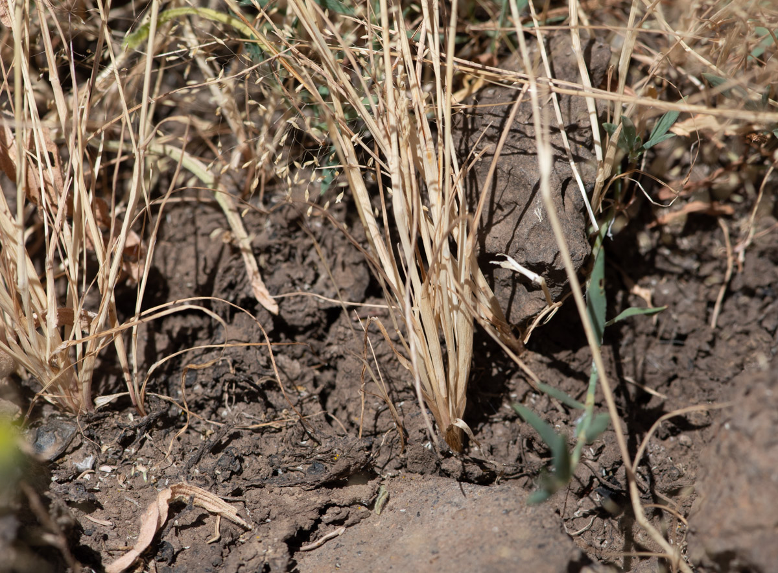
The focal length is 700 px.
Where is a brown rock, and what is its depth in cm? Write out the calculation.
Pixel: (521, 182)
Edges: (517, 322), (547, 39)
Size in pixels = √((547 − 517)² + (322 − 39)²) = 285 px
Real size ≈ 11.7 cm
Distance from the camera = focal length × real size ÷ size in pixels = 700 × 11.7 ÷ 285 = 28.7 cm
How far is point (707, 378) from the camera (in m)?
0.32
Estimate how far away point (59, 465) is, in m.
0.28
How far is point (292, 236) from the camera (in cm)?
33.1
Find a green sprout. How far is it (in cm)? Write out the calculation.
Pixel: (588, 417)
Edges: (548, 497), (607, 224)
Size in pixels = √((607 − 548)² + (497 − 224)²) = 279 px
Real size ≈ 9.2 cm
Distance from the camera = focal length × real size ÷ size in pixels = 700 × 9.2 ÷ 279 = 23.1 cm
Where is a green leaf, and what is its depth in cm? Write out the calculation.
Pixel: (182, 13)
Edges: (124, 38), (238, 18)
Size in pixels = √((238 − 124)² + (38 − 18)²) = 116 px
Real size ≈ 5.1 cm
Distance from the camera = focal length × real size ÷ size in pixels = 700 × 5.1 ÷ 116 = 30.8 cm
